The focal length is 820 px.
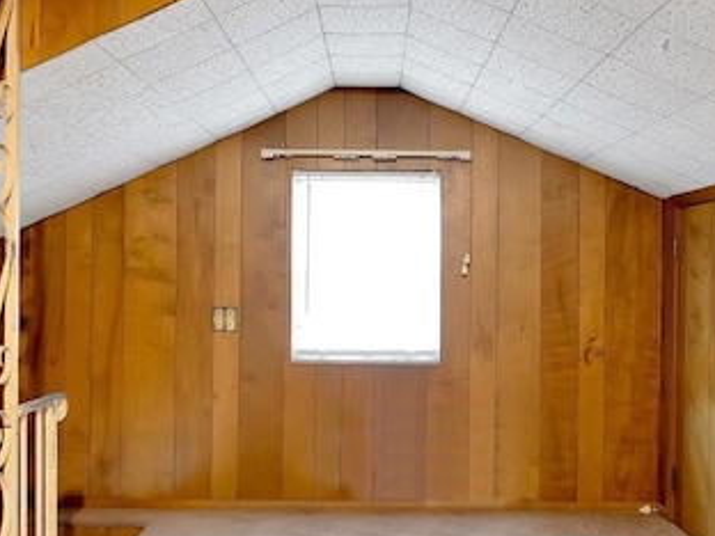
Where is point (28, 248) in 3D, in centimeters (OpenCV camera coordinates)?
(-156, -9, 393)

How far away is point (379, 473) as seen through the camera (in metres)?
3.92

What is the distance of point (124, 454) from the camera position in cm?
392

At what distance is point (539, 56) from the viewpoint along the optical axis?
2.62 metres

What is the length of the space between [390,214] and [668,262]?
1.33 meters

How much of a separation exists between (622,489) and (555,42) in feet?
7.67

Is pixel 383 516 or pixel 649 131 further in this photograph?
pixel 383 516

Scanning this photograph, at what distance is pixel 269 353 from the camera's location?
3920 millimetres

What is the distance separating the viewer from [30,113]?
97.5 inches

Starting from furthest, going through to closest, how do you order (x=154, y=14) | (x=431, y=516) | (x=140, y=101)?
(x=431, y=516)
(x=140, y=101)
(x=154, y=14)

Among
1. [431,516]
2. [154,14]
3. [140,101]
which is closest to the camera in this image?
[154,14]

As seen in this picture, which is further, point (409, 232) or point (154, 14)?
point (409, 232)

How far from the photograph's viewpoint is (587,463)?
3881 millimetres

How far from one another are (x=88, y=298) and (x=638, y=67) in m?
2.71

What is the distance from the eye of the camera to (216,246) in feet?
12.9

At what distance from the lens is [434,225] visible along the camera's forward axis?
3931mm

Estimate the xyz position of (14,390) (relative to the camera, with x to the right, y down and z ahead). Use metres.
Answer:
(-0.88, 0.32, 2.12)

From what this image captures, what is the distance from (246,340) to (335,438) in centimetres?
64

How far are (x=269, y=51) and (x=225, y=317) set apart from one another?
146 cm

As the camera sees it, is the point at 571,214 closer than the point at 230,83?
No

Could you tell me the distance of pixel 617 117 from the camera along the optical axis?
2928 millimetres

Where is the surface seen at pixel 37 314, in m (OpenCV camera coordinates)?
(-1.51, 0.22, 3.92)

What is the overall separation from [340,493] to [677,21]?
106 inches
